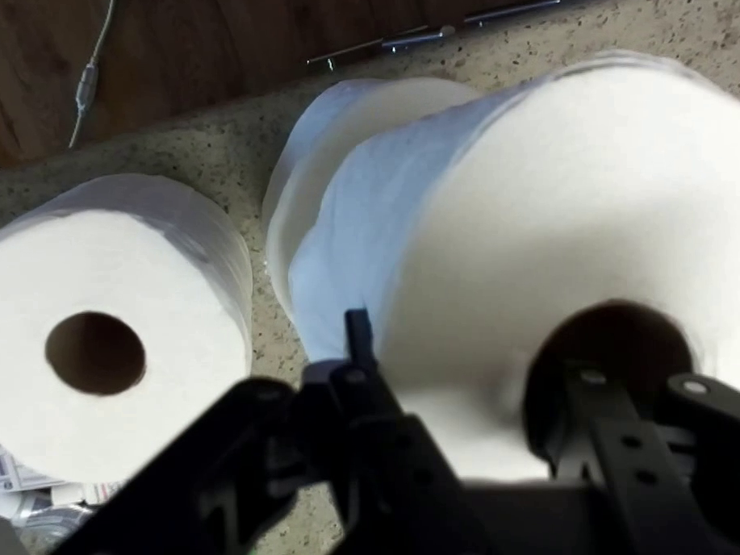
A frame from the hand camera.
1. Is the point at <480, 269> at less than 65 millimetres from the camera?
No
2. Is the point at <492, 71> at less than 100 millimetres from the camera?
No
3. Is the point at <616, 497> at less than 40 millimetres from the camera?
No
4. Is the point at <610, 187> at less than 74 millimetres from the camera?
No
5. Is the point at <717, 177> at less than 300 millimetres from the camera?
Yes
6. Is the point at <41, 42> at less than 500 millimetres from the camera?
No
